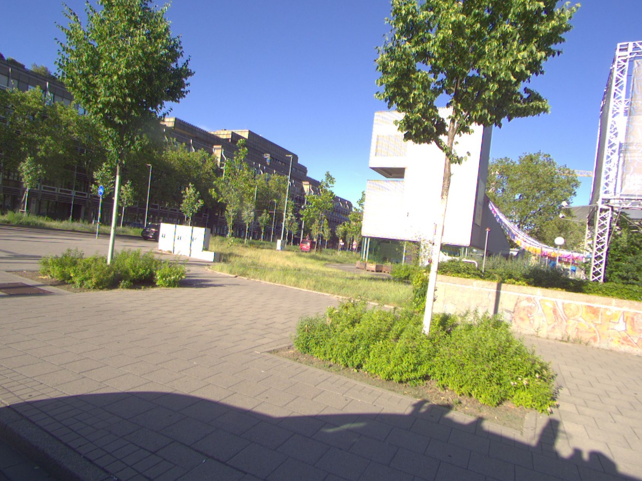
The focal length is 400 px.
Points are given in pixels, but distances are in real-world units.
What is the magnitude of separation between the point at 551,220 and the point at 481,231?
3889 centimetres

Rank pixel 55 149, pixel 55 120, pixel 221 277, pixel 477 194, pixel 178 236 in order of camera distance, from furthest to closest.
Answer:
1. pixel 55 120
2. pixel 55 149
3. pixel 477 194
4. pixel 178 236
5. pixel 221 277

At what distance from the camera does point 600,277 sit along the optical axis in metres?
12.8

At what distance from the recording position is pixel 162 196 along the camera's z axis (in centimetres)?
7130

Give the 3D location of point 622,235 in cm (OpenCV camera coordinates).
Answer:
(1144, -18, 1490)

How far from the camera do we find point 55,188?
2484 inches

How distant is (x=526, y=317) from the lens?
7955 mm

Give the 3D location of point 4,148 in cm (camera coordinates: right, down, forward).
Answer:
(-3885, -1089, 4939)

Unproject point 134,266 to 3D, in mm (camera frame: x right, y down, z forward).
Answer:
(-3984, 541, 8482)

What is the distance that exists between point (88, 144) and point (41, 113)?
7.21 meters

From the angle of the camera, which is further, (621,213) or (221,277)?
(621,213)

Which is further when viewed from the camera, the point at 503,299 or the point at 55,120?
the point at 55,120

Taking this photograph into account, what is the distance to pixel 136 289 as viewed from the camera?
26.7 feet

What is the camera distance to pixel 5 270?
28.7 ft

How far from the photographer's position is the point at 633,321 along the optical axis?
7112 mm

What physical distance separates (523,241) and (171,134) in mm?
26291

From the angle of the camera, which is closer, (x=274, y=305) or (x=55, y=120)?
(x=274, y=305)

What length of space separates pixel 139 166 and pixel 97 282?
214 ft

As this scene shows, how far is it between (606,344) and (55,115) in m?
65.0

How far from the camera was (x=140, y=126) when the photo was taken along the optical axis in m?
9.02

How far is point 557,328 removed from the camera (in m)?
7.67

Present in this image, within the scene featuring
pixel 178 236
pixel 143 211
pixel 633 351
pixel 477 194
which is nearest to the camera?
pixel 633 351

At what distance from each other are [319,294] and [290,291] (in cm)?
77
